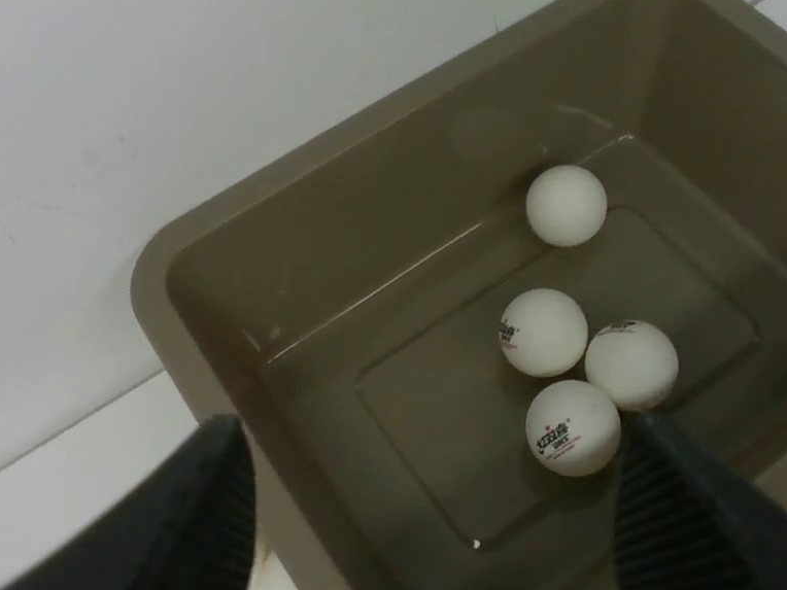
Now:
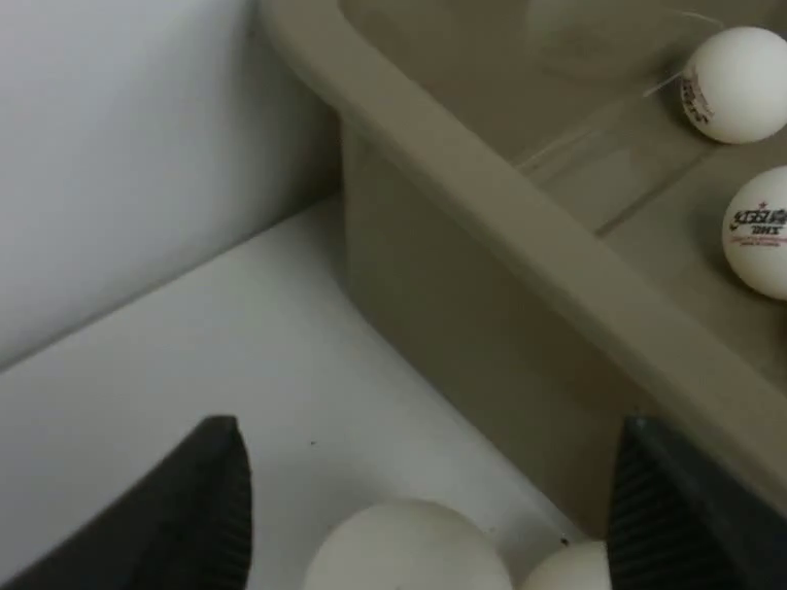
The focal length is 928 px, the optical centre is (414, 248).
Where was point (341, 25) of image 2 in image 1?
[160, 300]
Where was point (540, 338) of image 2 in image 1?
[265, 442]
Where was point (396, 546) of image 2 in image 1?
hidden
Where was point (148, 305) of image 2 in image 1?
[157, 387]
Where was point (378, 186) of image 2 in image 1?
[210, 357]
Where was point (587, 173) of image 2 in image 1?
[445, 278]
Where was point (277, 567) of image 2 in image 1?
hidden
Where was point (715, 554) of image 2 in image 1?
on the gripper
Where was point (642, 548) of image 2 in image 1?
on the gripper
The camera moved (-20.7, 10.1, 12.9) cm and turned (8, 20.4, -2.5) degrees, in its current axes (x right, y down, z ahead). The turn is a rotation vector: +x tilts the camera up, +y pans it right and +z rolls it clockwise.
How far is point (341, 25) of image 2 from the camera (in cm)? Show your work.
In image 1: (160, 300)
Lens distortion: small
With the camera's turn undone = (160, 300) rotated by (-8, -20.4, 2.5) degrees = (-269, 434)
Disparity in x = -269 − 341 = -610 px
Pixels from centre = -269 − 414 = -683 px
Depth = (focal length × move right − pixels from centre × move ahead) / disparity = (928 × (-20.7) − (-683) × 12.9) / (-610) = (-19209.6 − (-8810.7)) / (-610) = -10398.9 / (-610) = 17.0 cm
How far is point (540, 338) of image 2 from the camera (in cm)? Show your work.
In image 1: (265, 442)
Lens distortion: small
With the camera's turn undone = (265, 442) rotated by (-8, -20.4, 2.5) degrees = (-142, 606)
Disparity in x = -142 − 540 = -682 px
Pixels from centre = -142 − 414 = -556 px
Depth = (focal length × move right − pixels from centre × move ahead) / disparity = (928 × (-20.7) − (-556) × 12.9) / (-682) = (-19209.6 − (-7172.4)) / (-682) = -12037.2 / (-682) = 17.6 cm
